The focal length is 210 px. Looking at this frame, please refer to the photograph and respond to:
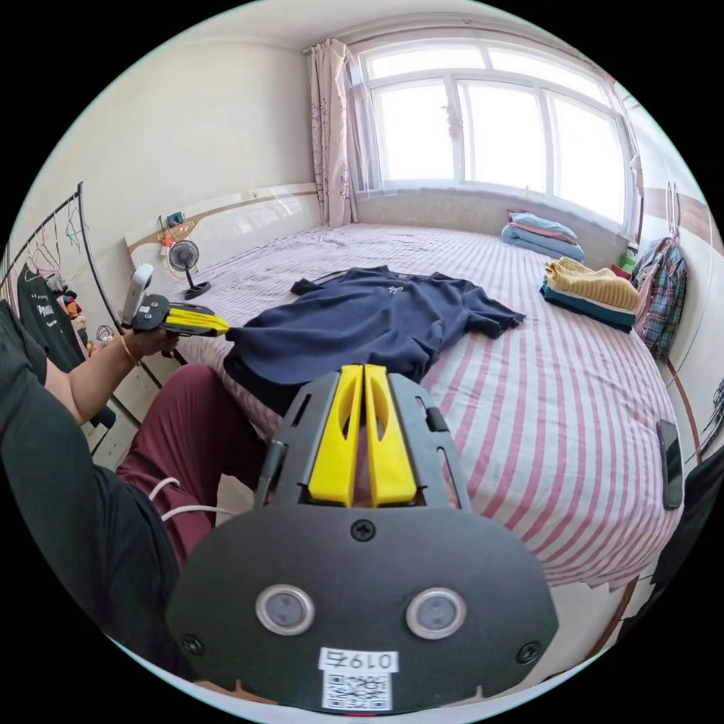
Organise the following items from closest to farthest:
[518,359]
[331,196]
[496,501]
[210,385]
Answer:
1. [496,501]
2. [518,359]
3. [210,385]
4. [331,196]

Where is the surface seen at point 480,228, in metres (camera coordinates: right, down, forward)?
(1.027, -1.226, 1.471)

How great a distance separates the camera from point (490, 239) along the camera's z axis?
120.9cm

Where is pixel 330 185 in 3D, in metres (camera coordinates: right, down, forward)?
(-0.337, -1.845, 1.680)

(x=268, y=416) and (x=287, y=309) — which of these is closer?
(x=268, y=416)

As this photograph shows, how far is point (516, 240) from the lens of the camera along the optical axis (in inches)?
41.80

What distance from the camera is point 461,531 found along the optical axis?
4.2 cm

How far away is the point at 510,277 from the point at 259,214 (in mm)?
1928

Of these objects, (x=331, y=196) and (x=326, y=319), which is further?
(x=331, y=196)

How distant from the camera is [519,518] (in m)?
0.173

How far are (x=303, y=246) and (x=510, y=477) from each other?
64.07 inches

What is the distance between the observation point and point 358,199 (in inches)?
73.08

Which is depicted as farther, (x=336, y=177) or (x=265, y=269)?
(x=336, y=177)

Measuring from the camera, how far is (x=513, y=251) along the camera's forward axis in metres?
0.917

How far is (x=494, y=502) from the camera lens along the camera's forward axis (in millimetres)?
189

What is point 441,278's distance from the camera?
614mm

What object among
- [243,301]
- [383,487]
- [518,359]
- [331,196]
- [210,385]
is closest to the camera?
[383,487]

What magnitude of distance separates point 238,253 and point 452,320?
1.753 meters

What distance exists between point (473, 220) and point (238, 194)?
79.57 inches

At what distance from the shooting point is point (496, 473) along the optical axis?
0.204 metres

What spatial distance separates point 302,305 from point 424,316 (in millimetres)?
318

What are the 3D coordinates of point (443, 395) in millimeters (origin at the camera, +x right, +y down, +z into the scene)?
(120, 42, 304)

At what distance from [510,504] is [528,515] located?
3.4 centimetres
